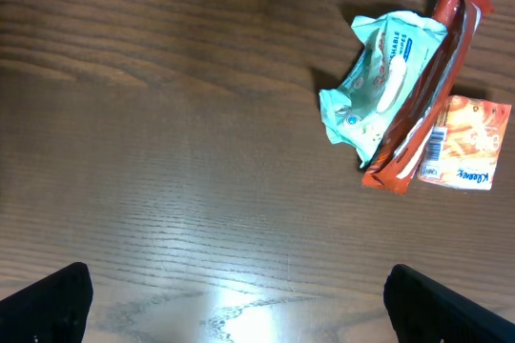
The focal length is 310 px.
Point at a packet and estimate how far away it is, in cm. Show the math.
Pixel: (465, 141)
Edge pixels: (453, 187), (475, 100)
Apparent size = √((475 - 453)² + (187 - 100)²) = 90 px
Real size ≈ 7.2 cm
Distance from the camera = focal length · real size / apparent size = 310 · 7.2 / 90 = 24.8 cm
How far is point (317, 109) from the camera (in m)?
0.273
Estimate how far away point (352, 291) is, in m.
0.296
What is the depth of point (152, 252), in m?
0.284
